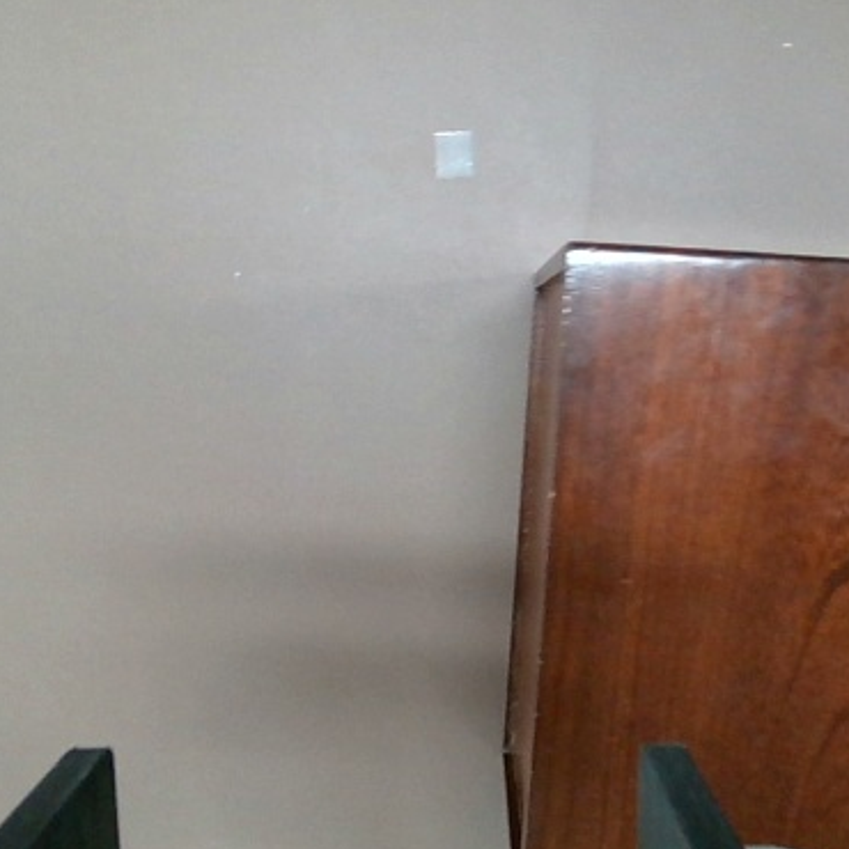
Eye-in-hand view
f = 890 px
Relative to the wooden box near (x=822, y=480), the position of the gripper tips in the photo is lower.
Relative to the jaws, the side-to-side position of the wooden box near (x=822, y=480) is 18.4 centimeters right.
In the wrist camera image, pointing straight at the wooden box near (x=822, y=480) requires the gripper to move up.
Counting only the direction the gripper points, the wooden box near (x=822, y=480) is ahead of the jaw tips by 23.6 centimeters.
